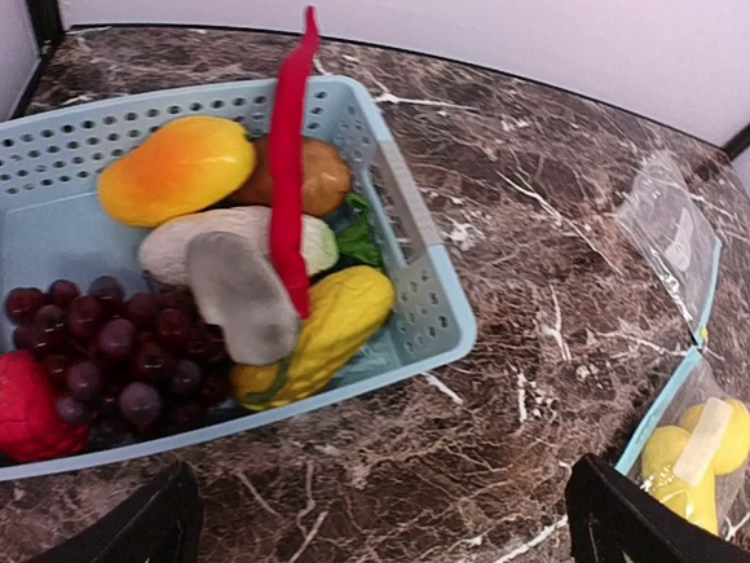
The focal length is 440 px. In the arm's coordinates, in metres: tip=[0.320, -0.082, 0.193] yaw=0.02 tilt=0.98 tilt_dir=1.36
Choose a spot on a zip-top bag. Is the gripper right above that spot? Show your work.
Zip-top bag: at (692, 388)
Where the gripper would land: (290, 485)
Error right in the image ≈ 0.378 m
Error up in the image ≈ 0.056 m
Image right, in the arm's axes = (cos(yaw), sin(yaw)) = (cos(0.02), sin(0.02)) = (1.000, 0.020)
Image up, in the arm's axes = (-sin(yaw), cos(yaw)) = (-0.020, 1.000)
Move = error right * image right + error up * image up = 0.378 * (1.000, 0.020) + 0.056 * (-0.020, 1.000) = (0.377, 0.064) m
Target = tip + move = (0.320, -0.082) + (0.377, 0.064) = (0.697, -0.018) m
Distance to move = sqrt(0.377^2 + 0.064^2) = 0.382 m
Lined up (within 0.02 m)? 0.382 >= 0.02, so no
